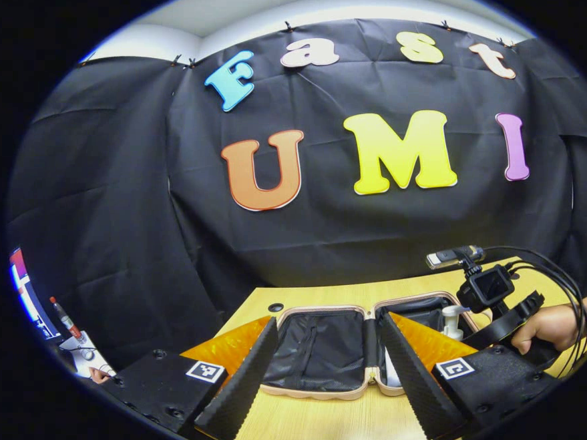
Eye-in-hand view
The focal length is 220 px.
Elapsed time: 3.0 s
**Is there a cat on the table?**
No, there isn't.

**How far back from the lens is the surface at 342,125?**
Roughly 56.1 cm.

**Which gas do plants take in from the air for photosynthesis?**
Carbon dioxide.

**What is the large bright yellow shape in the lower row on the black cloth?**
The letter M.

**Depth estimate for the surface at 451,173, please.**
Roughly 48.0 cm.

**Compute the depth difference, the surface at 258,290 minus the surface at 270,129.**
Roughly 9.7 cm.

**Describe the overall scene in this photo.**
A wide-angle view looks over a pale wooden table with an open case on it, while two dark gripper fingers with orange parts reach in from the bottom. Behind the table hangs a black cloth decorated with large colorful letters. A hand at the right is next to a dark device with cables.

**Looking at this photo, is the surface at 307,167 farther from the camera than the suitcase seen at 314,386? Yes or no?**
Yes.

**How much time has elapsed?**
3.0 s

